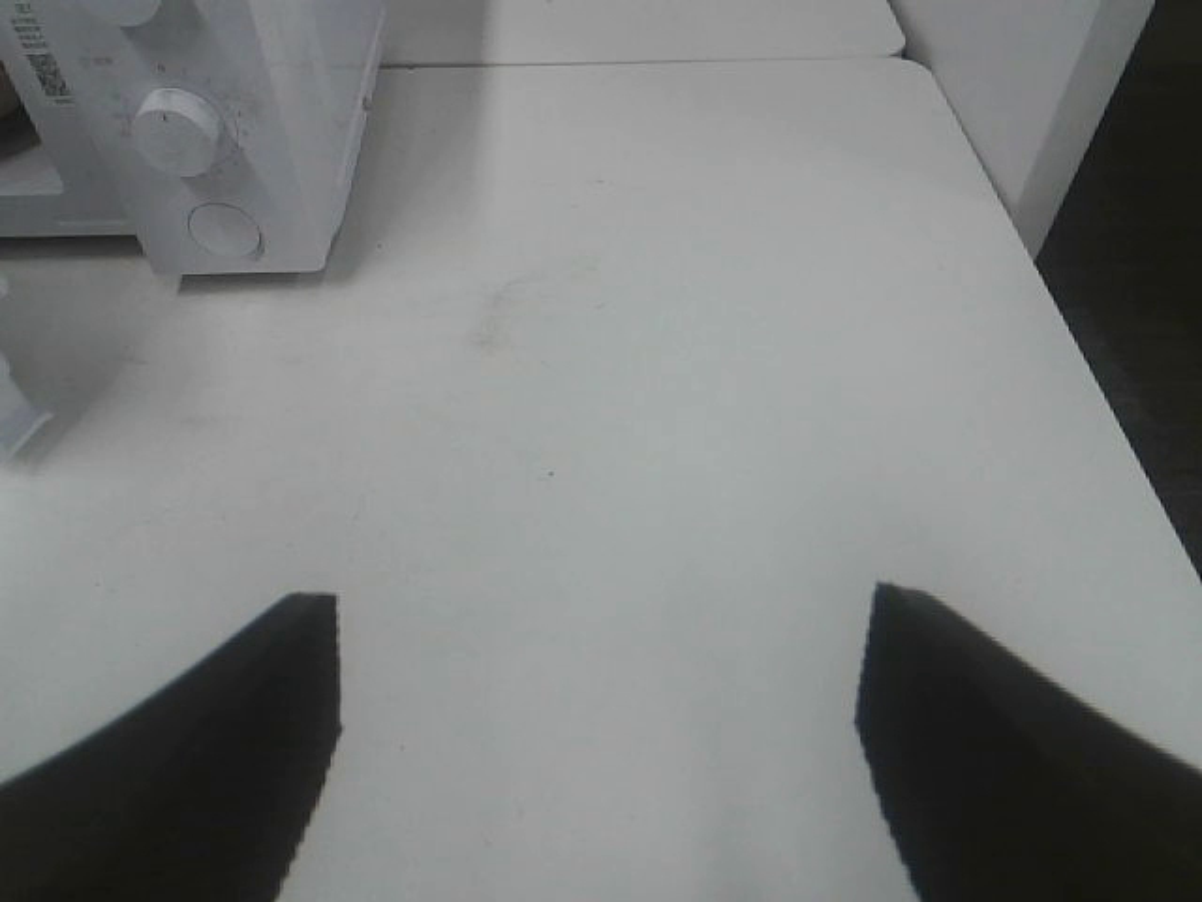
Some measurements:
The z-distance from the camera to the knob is 43 cm.
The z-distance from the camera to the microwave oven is 46 cm.
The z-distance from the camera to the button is 49 cm.
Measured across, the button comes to 4 cm.
